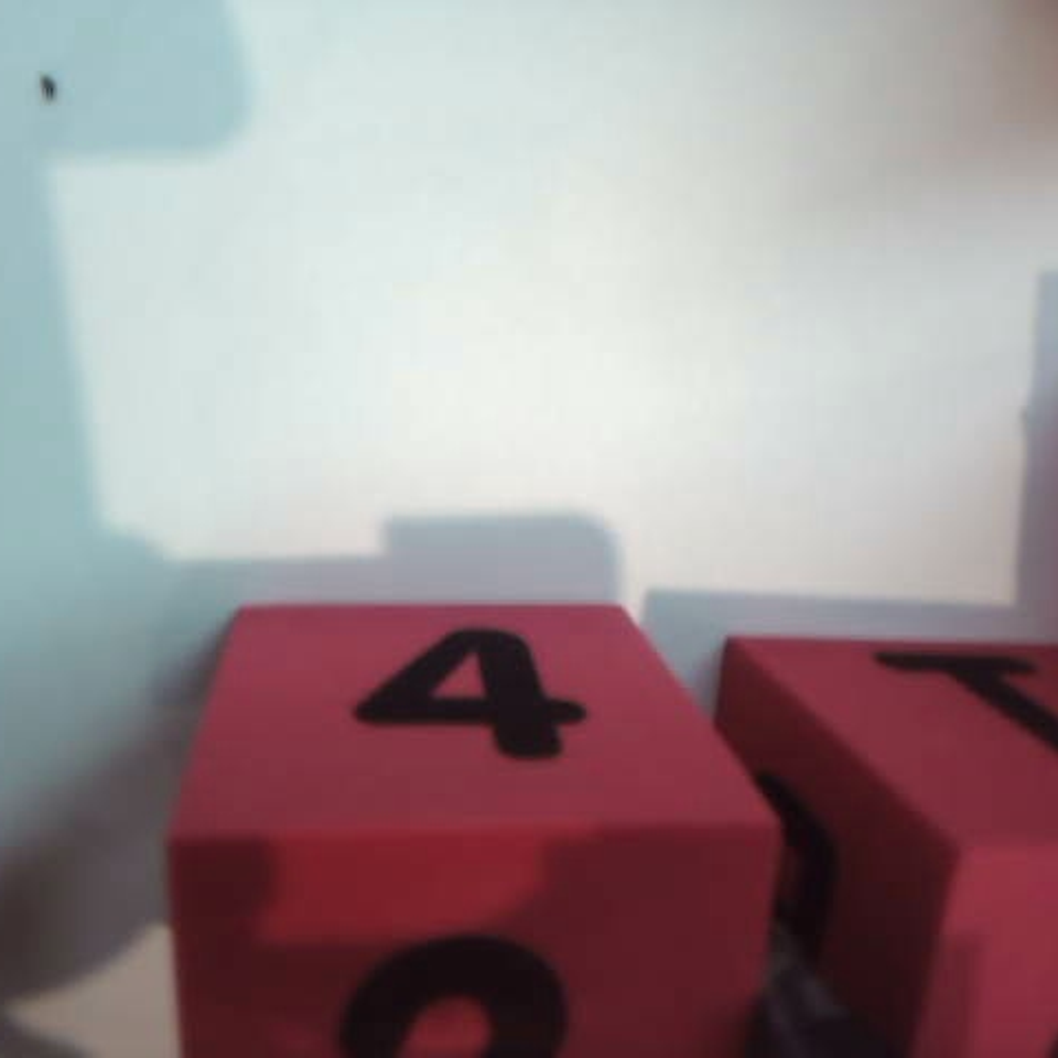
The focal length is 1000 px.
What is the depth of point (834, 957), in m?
0.105
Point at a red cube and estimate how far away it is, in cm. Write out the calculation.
Location: (468, 832)
Edge pixels: (173, 832), (774, 832)
Size in pixels = 774 - 173 = 601 px
True size: about 4.9 cm
Depth = focal length * true size / size in pixels = 1000 * 4.9 / 601 = 8.2 cm
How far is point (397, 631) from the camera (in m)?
0.121
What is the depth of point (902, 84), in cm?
11.8
